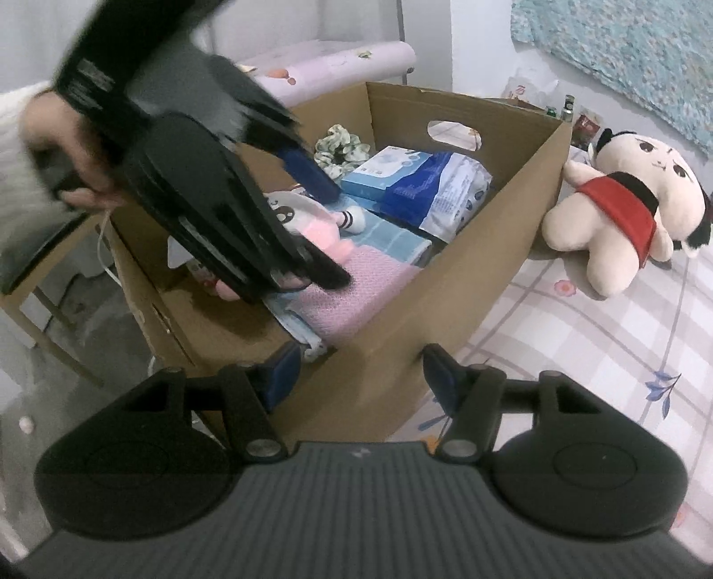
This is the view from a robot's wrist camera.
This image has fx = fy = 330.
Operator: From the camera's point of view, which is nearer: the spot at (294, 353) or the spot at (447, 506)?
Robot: spot at (447, 506)
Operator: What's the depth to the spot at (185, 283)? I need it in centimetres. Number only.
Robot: 33.4
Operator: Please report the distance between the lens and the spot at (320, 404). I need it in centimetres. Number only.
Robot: 11.7
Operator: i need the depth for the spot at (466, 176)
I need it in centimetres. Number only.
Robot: 32.4
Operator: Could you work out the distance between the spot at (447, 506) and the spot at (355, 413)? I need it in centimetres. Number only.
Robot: 9.8
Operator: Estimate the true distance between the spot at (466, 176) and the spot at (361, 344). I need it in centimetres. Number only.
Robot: 26.7
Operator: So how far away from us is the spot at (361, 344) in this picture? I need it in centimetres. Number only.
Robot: 12.7
